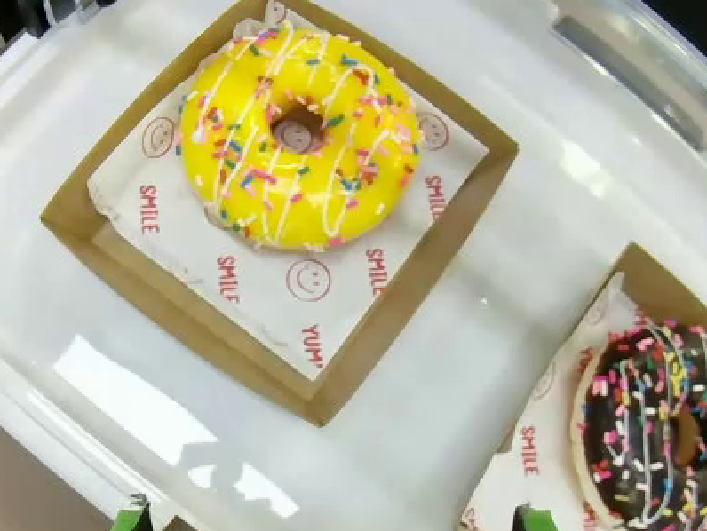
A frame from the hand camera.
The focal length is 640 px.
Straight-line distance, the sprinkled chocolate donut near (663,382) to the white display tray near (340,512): 13.8 cm.
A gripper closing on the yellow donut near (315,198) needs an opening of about 9.0 cm.
